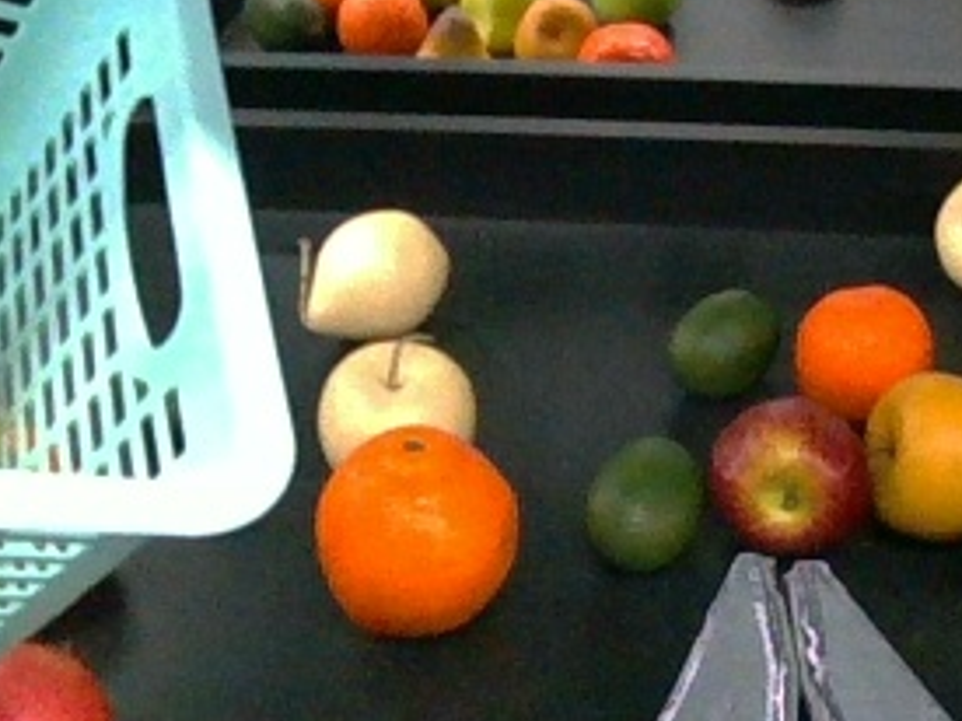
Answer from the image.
Question: To grasp the red apple @ (788,470), what opening width is needed?
(a) 81 millimeters
(b) 52 millimeters
Answer: (a)

